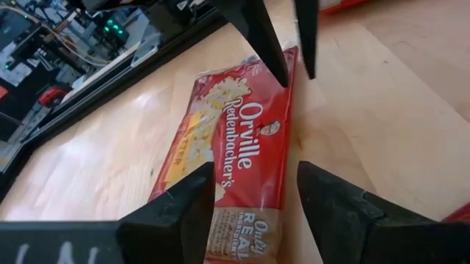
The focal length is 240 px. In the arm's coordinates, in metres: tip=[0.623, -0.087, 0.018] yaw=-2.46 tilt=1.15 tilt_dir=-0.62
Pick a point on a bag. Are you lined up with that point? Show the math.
Bag: at (235, 158)
Going straight down, the gripper lands at: (280, 197)
Gap right in the image ≈ -0.024 m
Gap up in the image ≈ 0.030 m
Image right, in the arm's axes = (cos(yaw), sin(yaw)) = (cos(-2.46), sin(-2.46)) = (-0.777, -0.630)
Image up, in the arm's axes = (-sin(yaw), cos(yaw)) = (0.630, -0.777)
Move = gap right × image right + gap up × image up = -0.024 × (-0.777, -0.630) + 0.030 × (0.630, -0.777) = (0.038, -0.008) m
New position = tip + move = (0.623, -0.087) + (0.038, -0.008) = (0.661, -0.095) m
Length of the move = √(0.038² + (-0.008)²) = 0.039 m
Lined up (within 0.02 m)? 0.039 ≥ 0.02, so no
